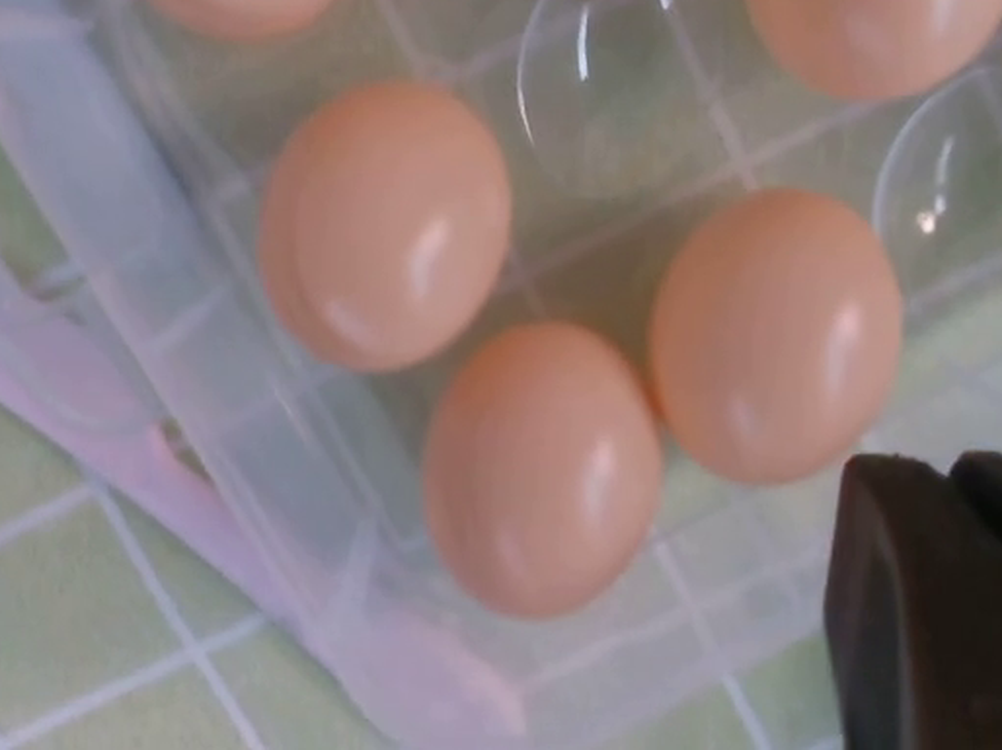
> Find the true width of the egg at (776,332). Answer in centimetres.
4.0 centimetres
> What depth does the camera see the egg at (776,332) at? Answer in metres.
0.185 metres
